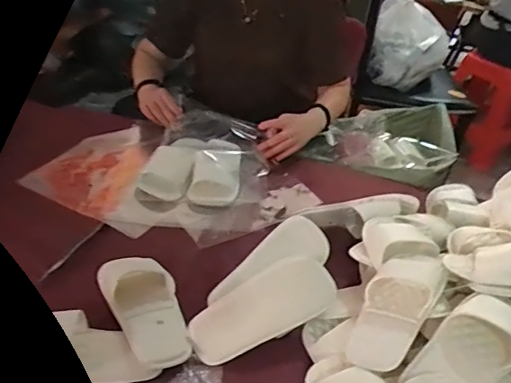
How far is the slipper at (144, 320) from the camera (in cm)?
80.5
